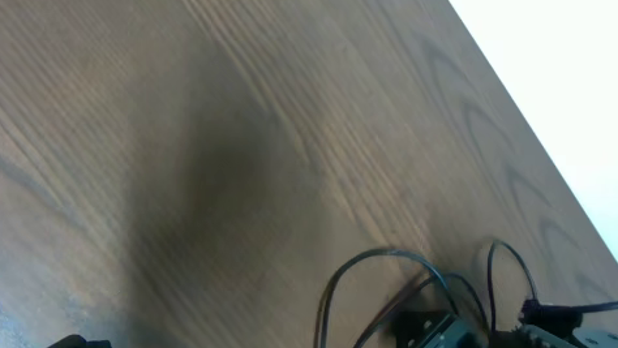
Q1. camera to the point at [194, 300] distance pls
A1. 32 cm from the camera.

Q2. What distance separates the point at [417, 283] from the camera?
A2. That's 44 cm.

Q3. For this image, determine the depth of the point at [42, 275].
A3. Close to 27 cm.

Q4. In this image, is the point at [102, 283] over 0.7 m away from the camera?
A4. No

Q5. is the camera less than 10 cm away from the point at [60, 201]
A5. No

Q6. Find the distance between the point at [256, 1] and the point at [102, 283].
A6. 28 cm

